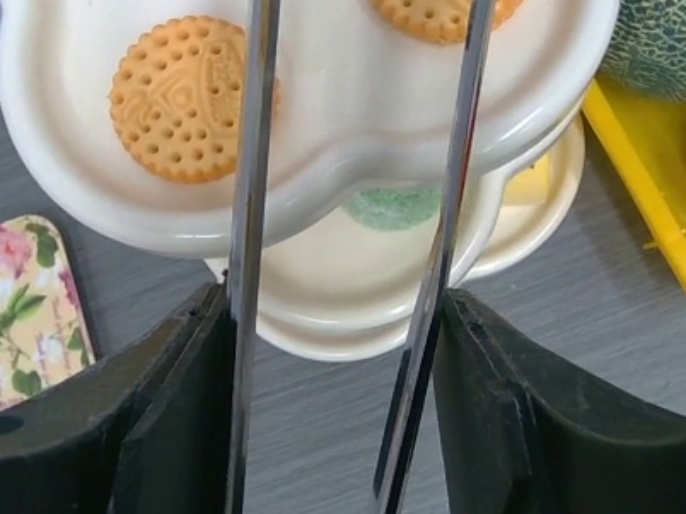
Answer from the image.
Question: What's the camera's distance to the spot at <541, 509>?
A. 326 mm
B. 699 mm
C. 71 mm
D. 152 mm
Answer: C

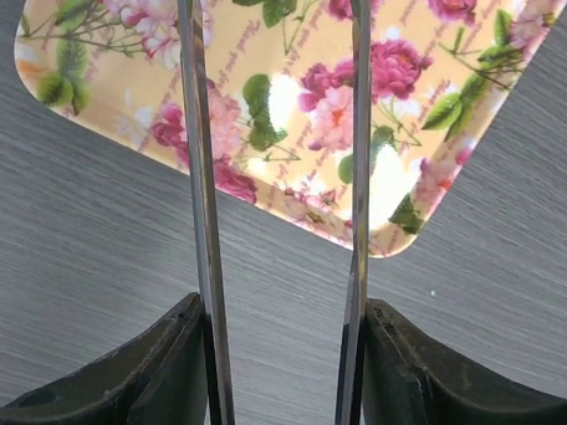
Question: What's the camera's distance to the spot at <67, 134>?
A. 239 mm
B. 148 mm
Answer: A

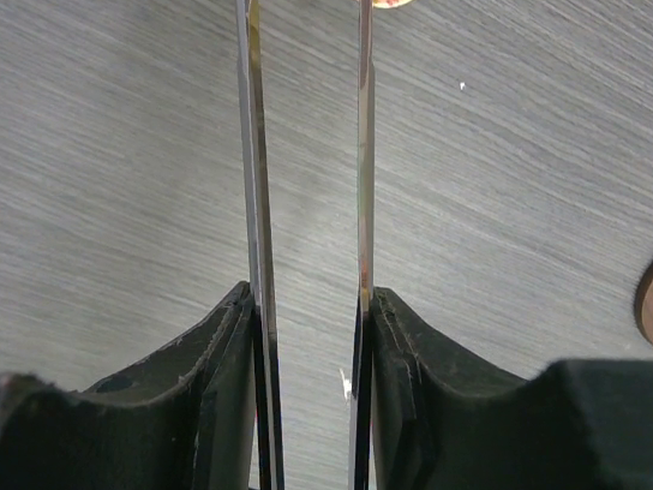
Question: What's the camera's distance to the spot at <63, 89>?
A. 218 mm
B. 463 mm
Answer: A

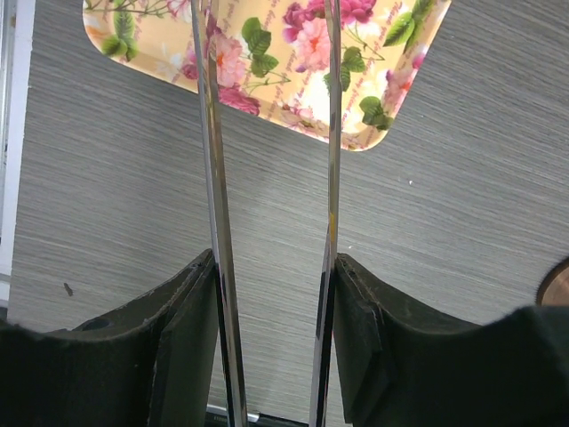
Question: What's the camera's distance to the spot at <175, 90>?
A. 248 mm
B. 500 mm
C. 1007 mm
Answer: A

